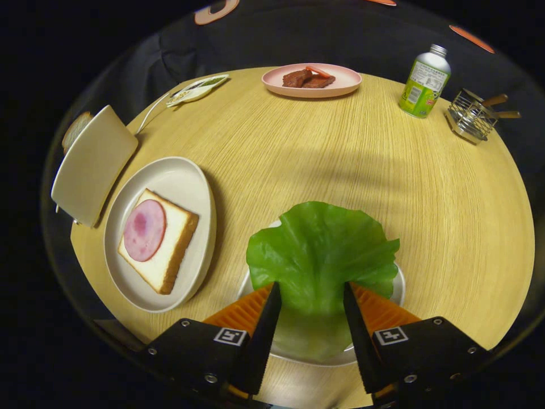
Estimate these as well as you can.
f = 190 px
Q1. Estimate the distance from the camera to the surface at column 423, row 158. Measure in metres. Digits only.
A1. 0.180

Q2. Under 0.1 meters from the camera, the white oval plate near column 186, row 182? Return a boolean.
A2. False

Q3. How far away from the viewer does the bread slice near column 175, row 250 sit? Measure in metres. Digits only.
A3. 0.175

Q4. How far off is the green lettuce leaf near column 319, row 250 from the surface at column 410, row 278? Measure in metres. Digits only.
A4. 0.100

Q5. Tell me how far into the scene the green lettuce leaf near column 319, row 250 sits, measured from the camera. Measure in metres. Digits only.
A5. 0.134

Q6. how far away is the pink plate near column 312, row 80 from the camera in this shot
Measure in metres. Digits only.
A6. 0.280

